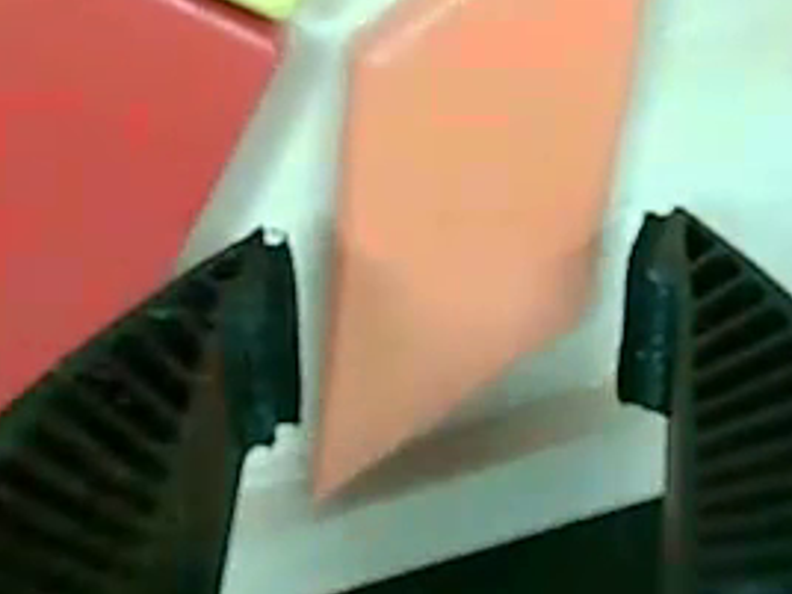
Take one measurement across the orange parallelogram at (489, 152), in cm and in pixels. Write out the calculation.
True size: about 2.9 cm
Endpoints: (341, 123), (613, 176)
Apparent size = sqrt((613 - 341)^2 + (176 - 123)^2) = 277 px
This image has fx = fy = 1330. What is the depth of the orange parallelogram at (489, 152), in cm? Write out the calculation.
Depth = focal length * true size / apparent size = 1330 * 2.9 / 277 = 13.9 cm
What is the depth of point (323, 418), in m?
0.145
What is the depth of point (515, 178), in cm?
13.6
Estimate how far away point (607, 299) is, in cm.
14.3
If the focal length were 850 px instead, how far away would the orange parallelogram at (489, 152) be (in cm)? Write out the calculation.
Depth = focal length * true size / apparent size = 850 * 2.9 / 277 = 8.9 cm
